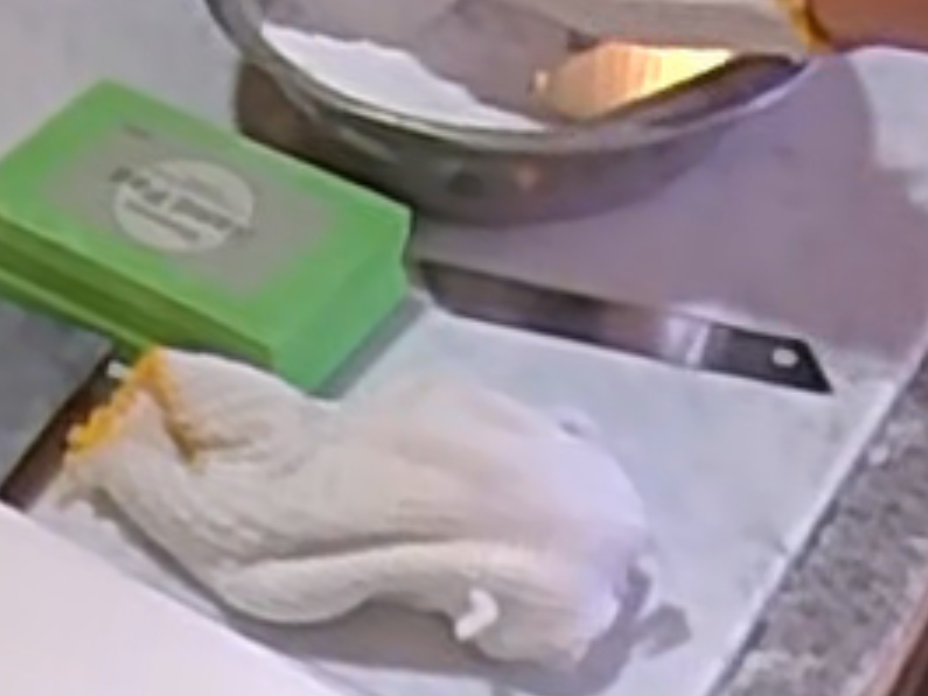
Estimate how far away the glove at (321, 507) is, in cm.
48.1
